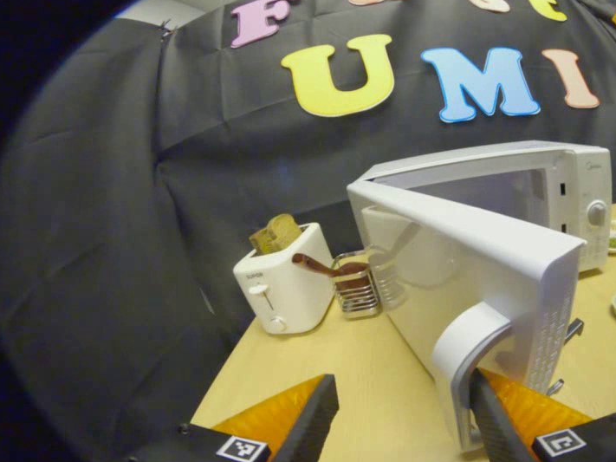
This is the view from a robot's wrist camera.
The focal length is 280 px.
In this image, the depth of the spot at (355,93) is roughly 0.733 metres.
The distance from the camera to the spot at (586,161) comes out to 0.251 metres.
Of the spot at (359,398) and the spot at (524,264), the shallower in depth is the spot at (524,264).
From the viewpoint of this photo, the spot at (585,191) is 0.268 metres away.
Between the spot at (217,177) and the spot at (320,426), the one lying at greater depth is the spot at (217,177).
